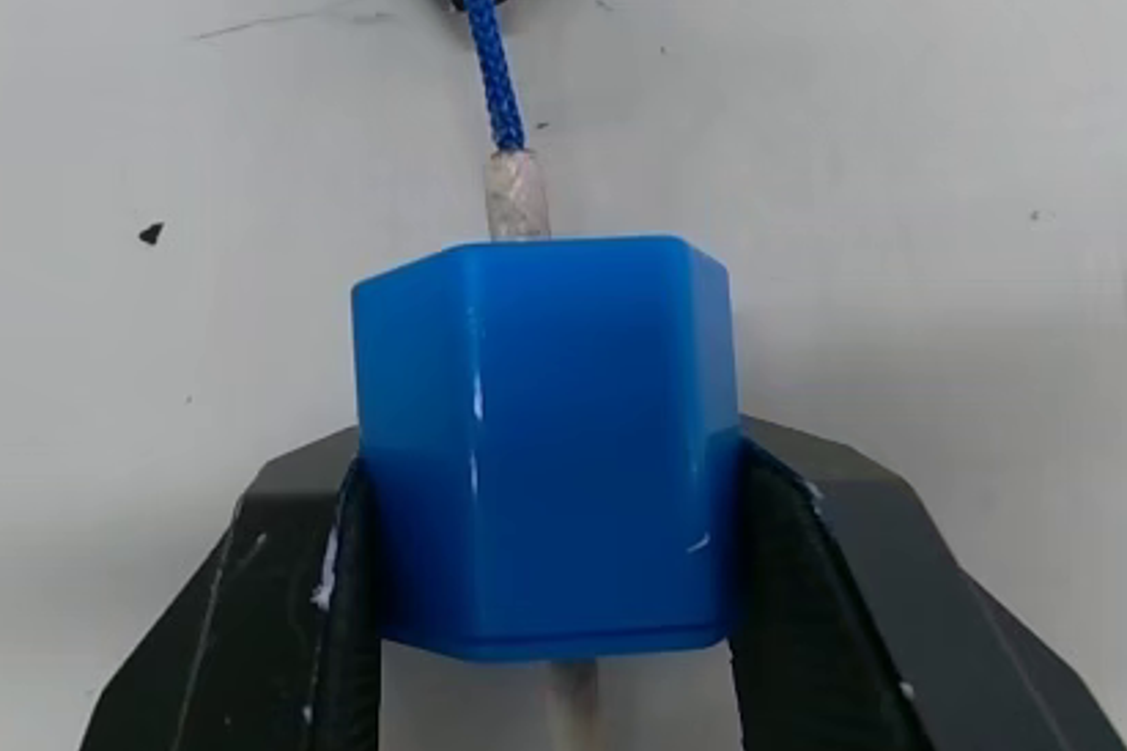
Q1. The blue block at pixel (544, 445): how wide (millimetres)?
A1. 30

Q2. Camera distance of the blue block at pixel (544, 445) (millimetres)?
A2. 79

